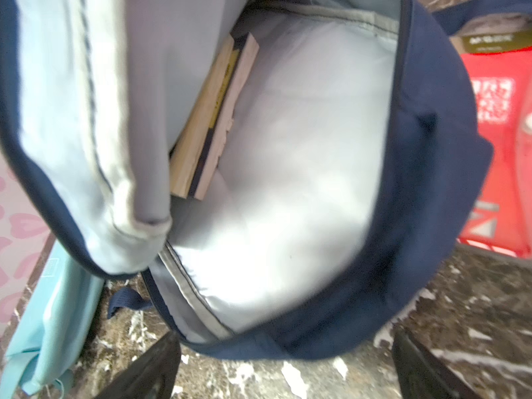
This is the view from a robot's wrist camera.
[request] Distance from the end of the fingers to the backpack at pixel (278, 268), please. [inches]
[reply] 1.8 inches
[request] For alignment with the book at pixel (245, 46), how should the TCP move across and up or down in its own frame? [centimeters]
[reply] left: 3.3 centimeters, up: 11.2 centimeters
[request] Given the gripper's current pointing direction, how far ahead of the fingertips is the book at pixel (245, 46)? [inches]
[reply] 6.0 inches
